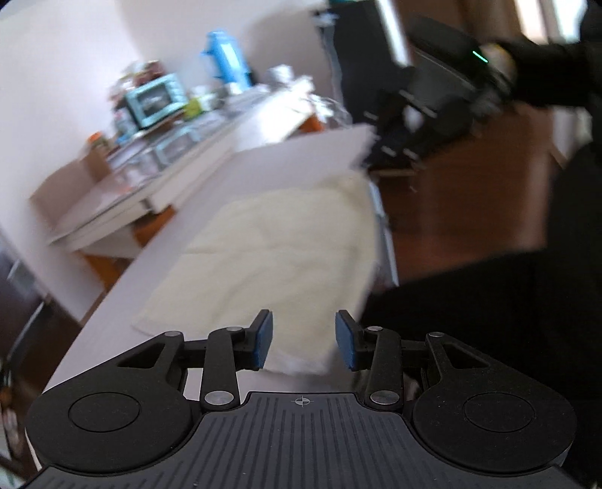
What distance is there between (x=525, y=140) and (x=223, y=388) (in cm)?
234.5

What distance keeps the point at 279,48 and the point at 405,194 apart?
44.40 inches

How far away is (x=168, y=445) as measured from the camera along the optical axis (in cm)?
3.9

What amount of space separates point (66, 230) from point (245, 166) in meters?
0.496

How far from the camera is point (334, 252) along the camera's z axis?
0.281 m

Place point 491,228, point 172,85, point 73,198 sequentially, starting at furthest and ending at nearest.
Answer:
point 172,85 > point 73,198 > point 491,228

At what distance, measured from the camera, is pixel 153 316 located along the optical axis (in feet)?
0.992

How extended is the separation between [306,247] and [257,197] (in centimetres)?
17.3

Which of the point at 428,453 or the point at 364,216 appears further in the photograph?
the point at 364,216

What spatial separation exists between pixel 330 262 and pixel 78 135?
2.033m

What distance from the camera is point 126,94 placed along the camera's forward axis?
140.4 cm

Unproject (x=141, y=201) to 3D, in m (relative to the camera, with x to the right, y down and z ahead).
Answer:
(-0.302, -0.091, 0.467)

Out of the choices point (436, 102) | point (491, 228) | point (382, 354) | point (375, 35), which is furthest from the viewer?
point (491, 228)

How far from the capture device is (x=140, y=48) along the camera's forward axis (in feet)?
5.064

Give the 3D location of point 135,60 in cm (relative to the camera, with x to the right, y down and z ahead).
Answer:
(-134.0, -152.3, 159.0)

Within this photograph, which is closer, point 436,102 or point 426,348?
point 426,348

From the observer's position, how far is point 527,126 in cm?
160.5

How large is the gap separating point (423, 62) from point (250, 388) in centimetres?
36.0

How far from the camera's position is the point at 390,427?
4.7cm

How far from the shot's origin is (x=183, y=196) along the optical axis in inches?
21.97

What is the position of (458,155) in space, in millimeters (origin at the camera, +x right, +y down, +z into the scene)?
(1026, -613, 1561)

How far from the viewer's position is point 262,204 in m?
0.412

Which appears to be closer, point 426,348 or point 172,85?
point 426,348
